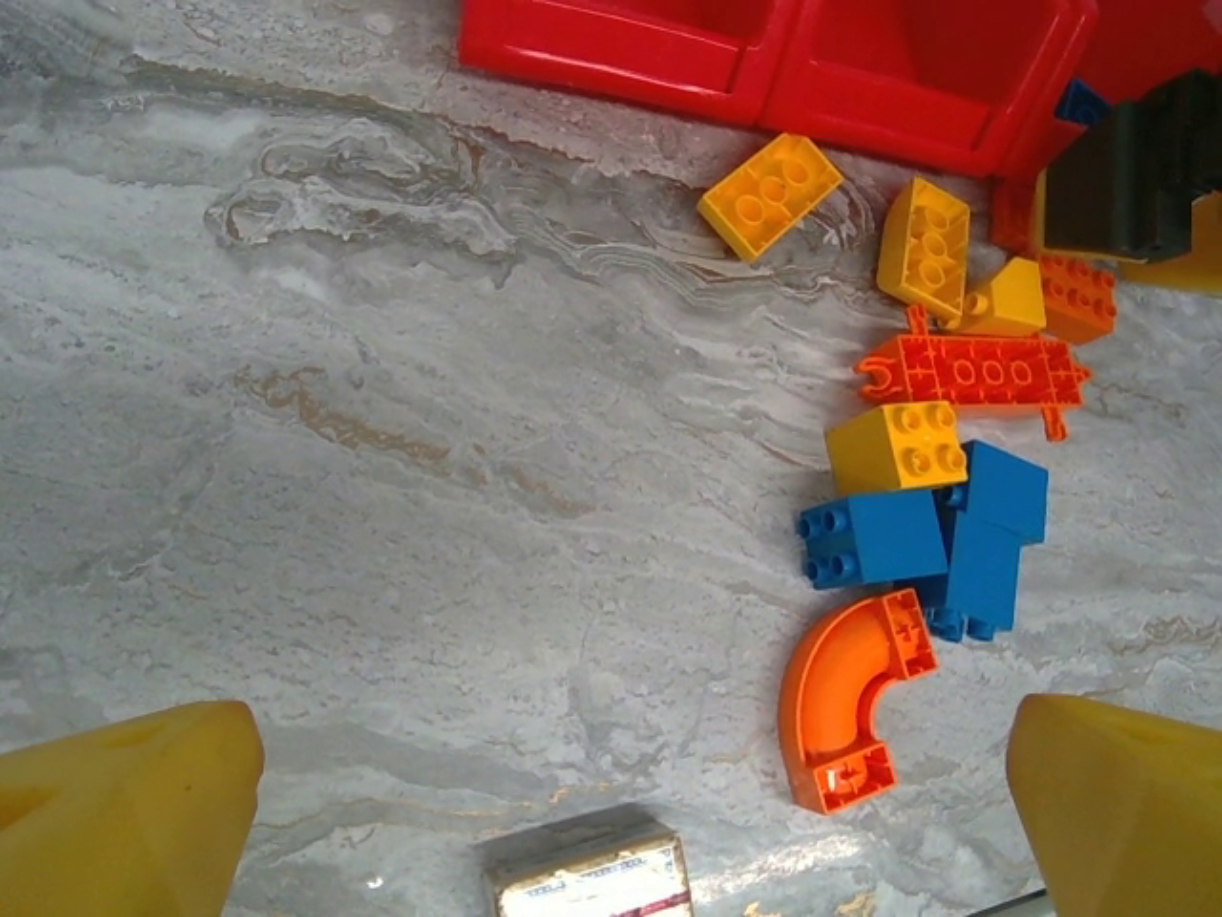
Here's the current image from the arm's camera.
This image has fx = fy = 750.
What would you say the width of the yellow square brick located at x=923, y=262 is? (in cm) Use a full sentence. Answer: The width of the yellow square brick located at x=923, y=262 is 3.7 centimetres.
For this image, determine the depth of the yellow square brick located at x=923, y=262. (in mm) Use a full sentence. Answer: From where the picture was taken, the yellow square brick located at x=923, y=262 is about 319 millimetres away.
